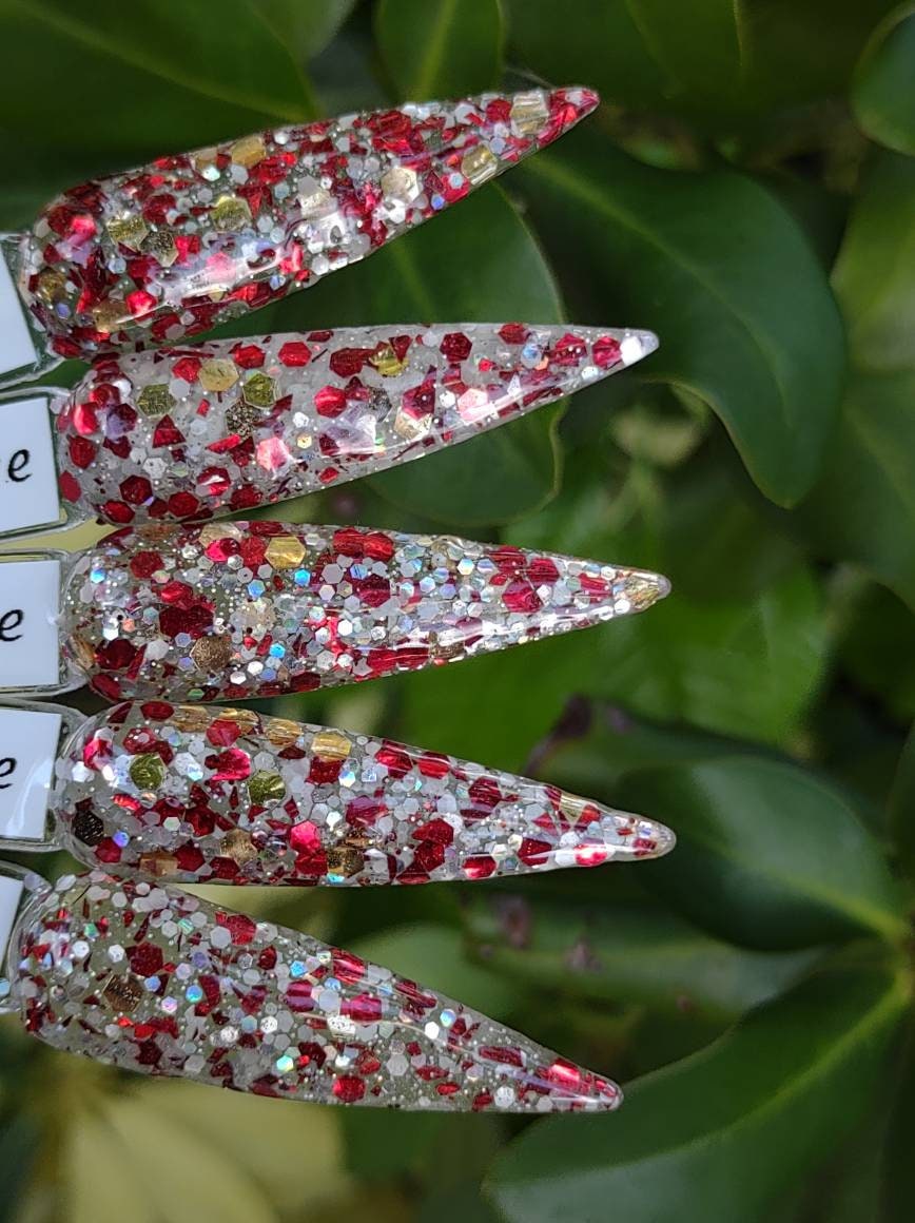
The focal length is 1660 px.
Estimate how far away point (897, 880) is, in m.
0.123
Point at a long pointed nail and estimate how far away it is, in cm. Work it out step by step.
Position in the image: (313, 803)
Opposite edges: (54, 784), (670, 842)
Size in the image = sqrt((670 - 54)^2 + (842 - 784)^2) = 619 px
Real size ≈ 4.3 cm
Distance from the camera = focal length * real size / size in the image = 1660 * 4.3 / 619 = 11.5 cm
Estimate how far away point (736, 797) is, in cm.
11.8
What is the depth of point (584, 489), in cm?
12.5
